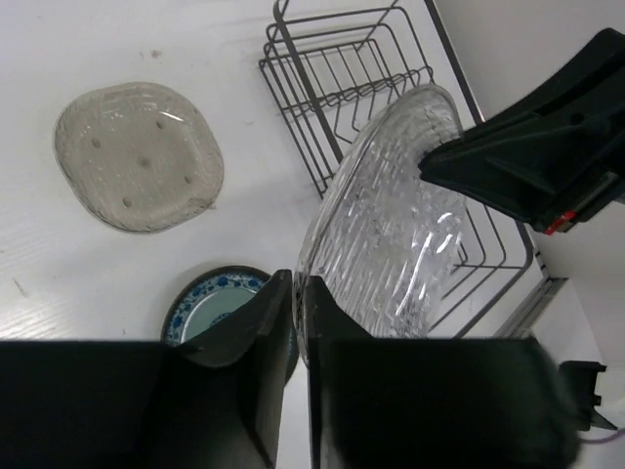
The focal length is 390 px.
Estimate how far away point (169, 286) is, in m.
0.379
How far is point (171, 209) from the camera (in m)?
0.391
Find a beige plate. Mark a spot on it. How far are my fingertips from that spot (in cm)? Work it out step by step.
Where the fingertips would meet: pixel (296, 281), depth ≈ 14.9 cm
Beige plate: pixel (137, 156), depth ≈ 38.1 cm
Ahead = object depth − fingertip depth = 38.1 − 14.9 = 23.2 cm
Right of the fingertips ≈ -16.9 cm
Down from the fingertips ≈ -9.8 cm
Straight-line distance = √(ahead² + right² + down²) = √(23.2² + (-16.9)² + (-9.8)²) = 30.3 cm
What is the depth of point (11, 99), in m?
0.334
